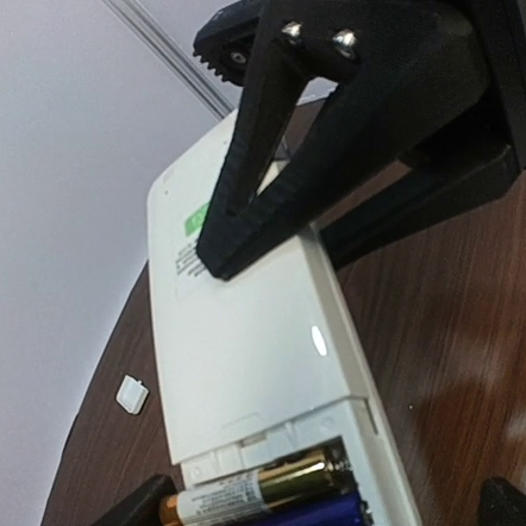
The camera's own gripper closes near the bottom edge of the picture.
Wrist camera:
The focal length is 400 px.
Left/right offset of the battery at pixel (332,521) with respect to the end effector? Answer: right: 1 millimeter
